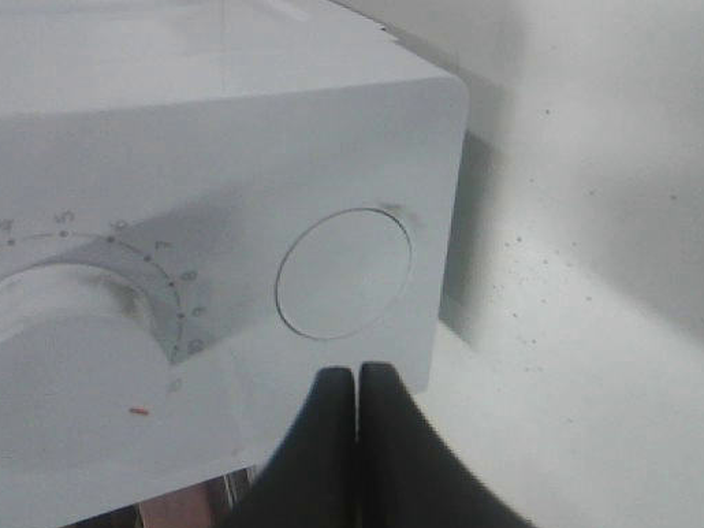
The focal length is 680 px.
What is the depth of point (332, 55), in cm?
16.0
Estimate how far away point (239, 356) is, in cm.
15.5
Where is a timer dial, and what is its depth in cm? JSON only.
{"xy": [47, 367], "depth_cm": 11.7}
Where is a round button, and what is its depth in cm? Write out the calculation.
Position in the image: (343, 274)
Edge pixels: (284, 319), (402, 226)
Size in pixels = √((402 - 284)² + (319 - 226)²) = 150 px
Actual size ≈ 3.5 cm
Depth = focal length · actual size / size in pixels = 680 · 3.5 / 150 = 15.9 cm
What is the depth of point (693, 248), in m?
0.126
